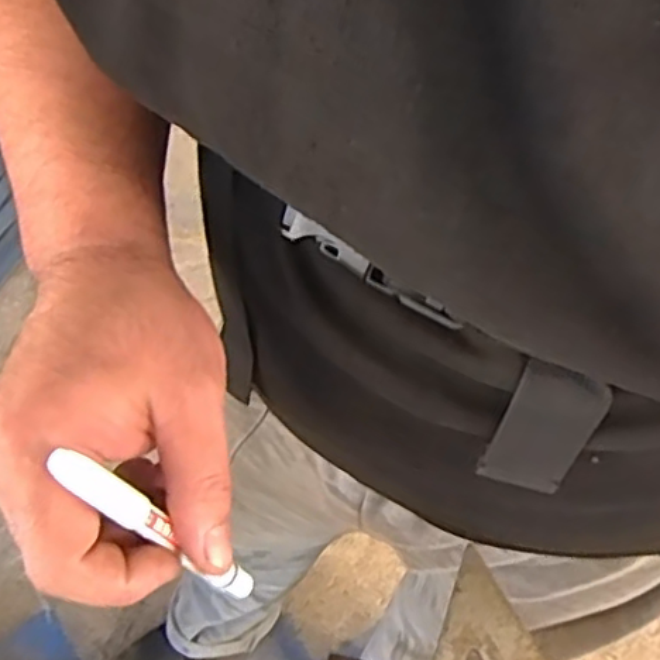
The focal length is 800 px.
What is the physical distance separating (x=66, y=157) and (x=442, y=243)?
16.3 cm

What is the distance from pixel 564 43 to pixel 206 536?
19.6 cm

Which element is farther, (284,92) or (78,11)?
(78,11)

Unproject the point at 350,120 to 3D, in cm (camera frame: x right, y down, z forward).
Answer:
(0.5, -5.7, 22.3)

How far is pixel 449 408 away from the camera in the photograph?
0.32m

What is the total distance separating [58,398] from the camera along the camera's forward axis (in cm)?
26.7

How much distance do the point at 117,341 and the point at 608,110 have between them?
0.569ft

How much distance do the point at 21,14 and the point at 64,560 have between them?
22.0cm

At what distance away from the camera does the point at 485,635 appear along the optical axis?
36.0 centimetres

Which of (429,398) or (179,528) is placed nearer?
(179,528)

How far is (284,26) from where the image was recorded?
8.44 inches

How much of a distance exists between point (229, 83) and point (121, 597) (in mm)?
172

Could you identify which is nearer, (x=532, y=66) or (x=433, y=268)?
(x=532, y=66)

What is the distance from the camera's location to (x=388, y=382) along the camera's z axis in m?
0.32

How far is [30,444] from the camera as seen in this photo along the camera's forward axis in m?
0.26

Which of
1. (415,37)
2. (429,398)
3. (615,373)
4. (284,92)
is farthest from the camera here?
(429,398)

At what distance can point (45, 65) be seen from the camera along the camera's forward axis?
1.062 feet

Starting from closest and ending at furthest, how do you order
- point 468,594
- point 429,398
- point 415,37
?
point 415,37, point 429,398, point 468,594

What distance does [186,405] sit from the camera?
0.29m

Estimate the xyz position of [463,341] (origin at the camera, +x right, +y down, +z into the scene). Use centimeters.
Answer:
(4.8, 0.5, 29.6)

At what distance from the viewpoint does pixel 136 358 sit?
281 mm

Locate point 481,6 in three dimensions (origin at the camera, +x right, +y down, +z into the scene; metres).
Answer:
(0.039, -0.083, 0.212)

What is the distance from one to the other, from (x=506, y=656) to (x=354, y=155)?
242mm
